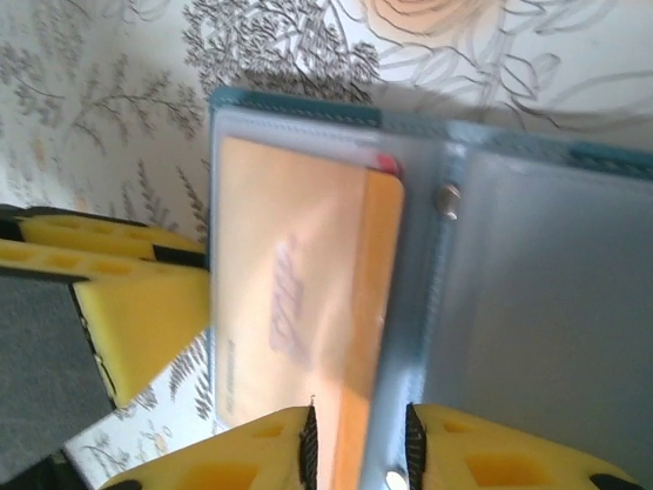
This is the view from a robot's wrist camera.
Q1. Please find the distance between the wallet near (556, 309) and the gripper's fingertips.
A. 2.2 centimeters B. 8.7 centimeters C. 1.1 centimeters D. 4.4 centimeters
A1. D

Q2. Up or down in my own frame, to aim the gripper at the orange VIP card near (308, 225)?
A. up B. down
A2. A

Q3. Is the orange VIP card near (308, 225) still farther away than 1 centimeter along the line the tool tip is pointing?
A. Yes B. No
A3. A

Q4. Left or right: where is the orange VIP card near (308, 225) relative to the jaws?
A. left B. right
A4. A

